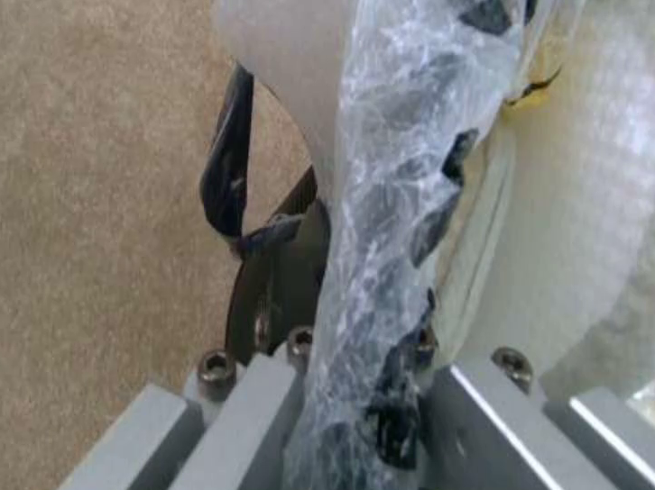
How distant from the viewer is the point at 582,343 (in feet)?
0.476

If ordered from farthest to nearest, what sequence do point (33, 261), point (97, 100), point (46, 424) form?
point (97, 100), point (33, 261), point (46, 424)

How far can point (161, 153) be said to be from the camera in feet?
1.364

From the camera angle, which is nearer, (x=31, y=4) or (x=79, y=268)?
(x=79, y=268)

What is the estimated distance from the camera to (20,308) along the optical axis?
0.329 meters

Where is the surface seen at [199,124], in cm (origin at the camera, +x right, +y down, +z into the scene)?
(-13.1, -9.3, 44.1)

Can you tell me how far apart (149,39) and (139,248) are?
18.7 centimetres

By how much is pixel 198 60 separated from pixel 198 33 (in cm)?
3.0

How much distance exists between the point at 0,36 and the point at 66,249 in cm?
19.1

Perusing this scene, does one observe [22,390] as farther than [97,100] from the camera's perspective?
No

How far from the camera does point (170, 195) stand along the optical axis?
405 mm

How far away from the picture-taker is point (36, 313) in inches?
13.08

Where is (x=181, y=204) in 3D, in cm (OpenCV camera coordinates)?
(-13.8, -2.9, 40.6)

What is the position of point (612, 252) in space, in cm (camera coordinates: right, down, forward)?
(8.7, 0.2, 14.2)

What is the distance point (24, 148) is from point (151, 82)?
0.128 meters

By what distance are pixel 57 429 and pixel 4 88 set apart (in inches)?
9.76

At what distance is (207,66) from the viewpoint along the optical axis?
1.535 feet

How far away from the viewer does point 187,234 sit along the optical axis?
39.7 centimetres

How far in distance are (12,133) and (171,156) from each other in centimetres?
14.2

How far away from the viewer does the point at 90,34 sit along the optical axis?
17.07 inches

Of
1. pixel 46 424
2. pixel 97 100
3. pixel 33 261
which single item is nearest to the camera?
pixel 46 424

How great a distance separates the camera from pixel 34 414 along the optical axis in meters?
0.310
